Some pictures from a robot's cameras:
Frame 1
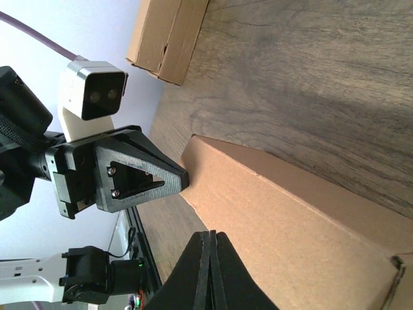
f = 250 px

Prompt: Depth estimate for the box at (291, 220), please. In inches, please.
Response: Roughly 4.7 inches

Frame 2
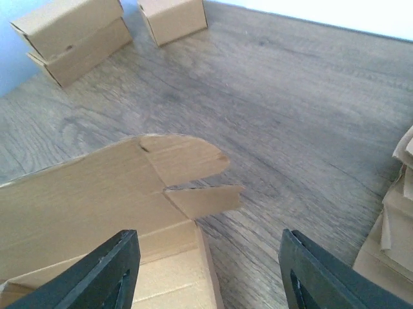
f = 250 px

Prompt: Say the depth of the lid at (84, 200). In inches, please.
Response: Roughly 5.4 inches

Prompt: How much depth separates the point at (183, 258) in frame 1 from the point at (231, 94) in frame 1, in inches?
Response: Roughly 11.2 inches

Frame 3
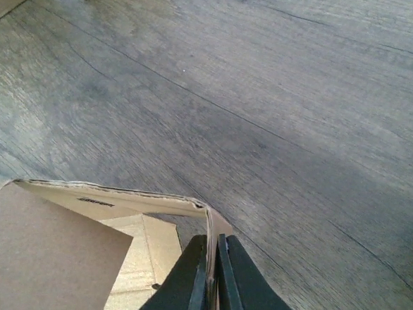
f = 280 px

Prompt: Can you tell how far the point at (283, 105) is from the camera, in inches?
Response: Roughly 9.1 inches

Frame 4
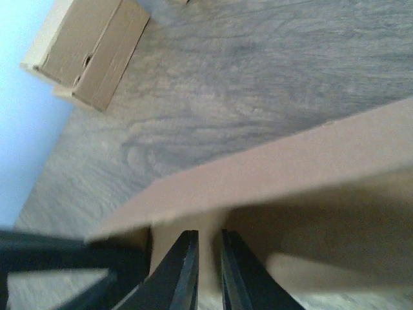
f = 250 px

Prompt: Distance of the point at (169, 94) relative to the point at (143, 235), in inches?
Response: Roughly 8.8 inches

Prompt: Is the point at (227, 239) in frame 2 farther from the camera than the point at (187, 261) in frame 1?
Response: Yep

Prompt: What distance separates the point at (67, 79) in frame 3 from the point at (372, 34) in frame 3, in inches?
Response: Roughly 12.0 inches

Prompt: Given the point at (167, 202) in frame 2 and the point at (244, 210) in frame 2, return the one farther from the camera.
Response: The point at (244, 210) in frame 2

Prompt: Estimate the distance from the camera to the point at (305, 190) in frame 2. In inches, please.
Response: Roughly 10.8 inches

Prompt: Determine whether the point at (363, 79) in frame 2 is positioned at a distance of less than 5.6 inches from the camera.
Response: Nope

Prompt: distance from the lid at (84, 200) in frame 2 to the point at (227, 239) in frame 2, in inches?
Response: Roughly 6.5 inches

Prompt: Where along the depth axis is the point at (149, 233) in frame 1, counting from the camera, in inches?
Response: Roughly 21.1 inches

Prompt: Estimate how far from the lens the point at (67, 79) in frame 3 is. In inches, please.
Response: Roughly 11.3 inches

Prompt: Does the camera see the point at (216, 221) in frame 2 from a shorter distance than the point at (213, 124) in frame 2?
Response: Yep

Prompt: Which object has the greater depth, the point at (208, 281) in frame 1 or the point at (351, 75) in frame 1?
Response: The point at (351, 75) in frame 1

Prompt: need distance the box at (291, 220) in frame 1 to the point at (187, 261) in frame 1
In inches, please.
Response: Roughly 2.7 inches

